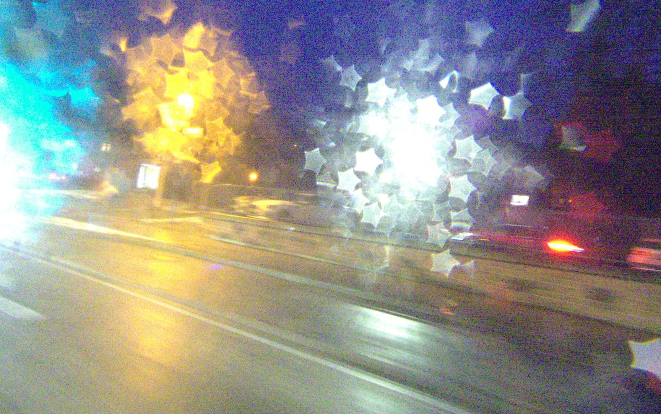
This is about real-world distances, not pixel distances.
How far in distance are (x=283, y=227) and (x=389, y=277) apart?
12.1ft

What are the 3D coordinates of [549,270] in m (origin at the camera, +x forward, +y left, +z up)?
(8.24, -4.71, -1.33)

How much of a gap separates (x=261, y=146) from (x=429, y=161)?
3701 cm

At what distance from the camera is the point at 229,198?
13.1 meters

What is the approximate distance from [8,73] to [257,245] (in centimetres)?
1173

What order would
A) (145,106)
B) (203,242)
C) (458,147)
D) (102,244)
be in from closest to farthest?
1. (102,244)
2. (203,242)
3. (145,106)
4. (458,147)

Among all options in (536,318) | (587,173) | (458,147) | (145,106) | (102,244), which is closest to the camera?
(536,318)

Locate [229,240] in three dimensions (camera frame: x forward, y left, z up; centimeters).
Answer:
(1264, 343, -109)

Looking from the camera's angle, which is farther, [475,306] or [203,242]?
[203,242]

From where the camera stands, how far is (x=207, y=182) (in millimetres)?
18692

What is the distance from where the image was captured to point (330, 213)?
15.2 metres

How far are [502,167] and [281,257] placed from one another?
44.2 meters

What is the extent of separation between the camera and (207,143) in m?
22.0

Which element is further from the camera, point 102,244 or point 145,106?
point 145,106

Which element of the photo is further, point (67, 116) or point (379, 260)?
point (67, 116)

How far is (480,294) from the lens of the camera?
8786 mm

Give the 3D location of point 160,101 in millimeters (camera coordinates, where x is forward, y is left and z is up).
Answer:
(17823, 8104, 4813)

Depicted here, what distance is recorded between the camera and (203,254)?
9375 mm

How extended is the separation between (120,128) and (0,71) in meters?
20.6

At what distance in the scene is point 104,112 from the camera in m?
13.0

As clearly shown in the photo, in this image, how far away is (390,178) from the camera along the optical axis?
54.3 m

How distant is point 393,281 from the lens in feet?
31.0

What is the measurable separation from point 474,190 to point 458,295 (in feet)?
142
